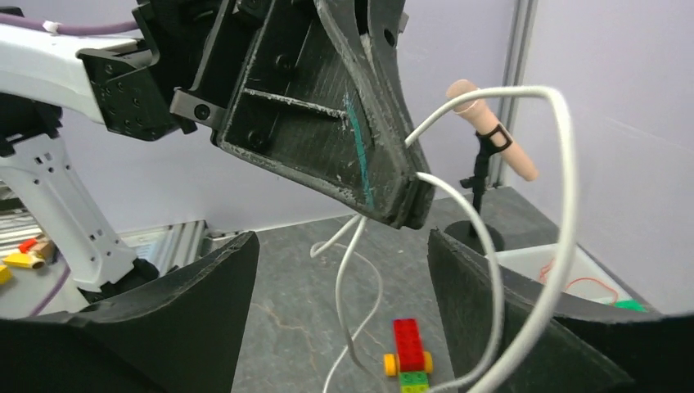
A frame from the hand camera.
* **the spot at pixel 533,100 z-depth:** 740 millimeters
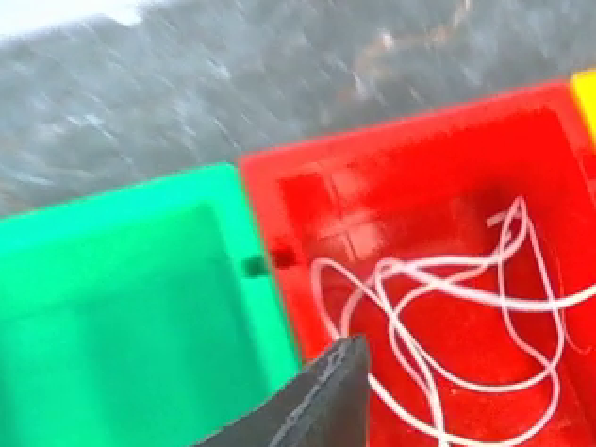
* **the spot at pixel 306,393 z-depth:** 118 millimeters
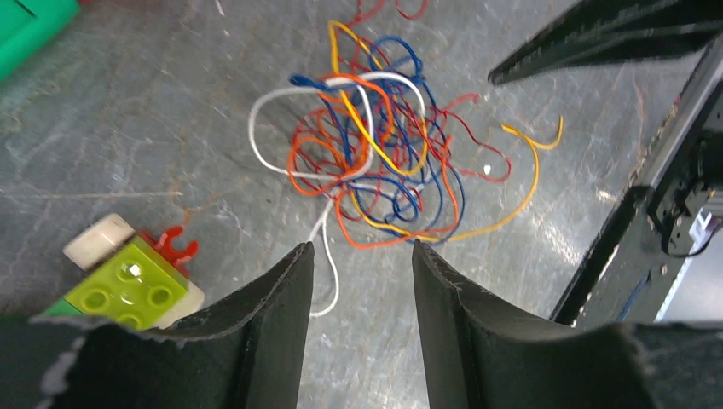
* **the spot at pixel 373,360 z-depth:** 262 millimeters
